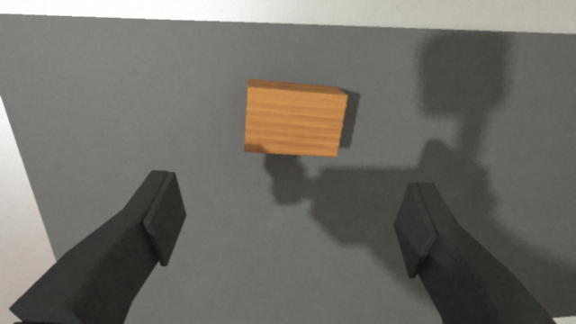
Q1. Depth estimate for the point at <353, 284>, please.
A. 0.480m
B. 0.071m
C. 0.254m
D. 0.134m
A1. C

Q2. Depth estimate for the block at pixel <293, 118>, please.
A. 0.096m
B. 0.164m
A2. B

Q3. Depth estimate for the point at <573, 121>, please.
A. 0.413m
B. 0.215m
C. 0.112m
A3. B

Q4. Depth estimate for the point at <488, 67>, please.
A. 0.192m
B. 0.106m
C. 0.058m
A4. A

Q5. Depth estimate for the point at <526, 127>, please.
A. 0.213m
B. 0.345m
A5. A

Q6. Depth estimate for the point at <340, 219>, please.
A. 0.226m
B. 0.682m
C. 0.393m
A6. A

